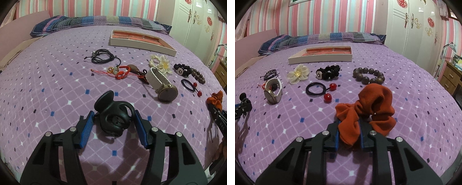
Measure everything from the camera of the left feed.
The spot at (x=171, y=44) sits 51.6 cm from the camera.
The purple bedspread located at (x=56, y=85) has a depth from the camera of 15.8 cm.
Of the spot at (x=119, y=136) and the spot at (x=128, y=62), the lower depth value goes to the spot at (x=119, y=136).
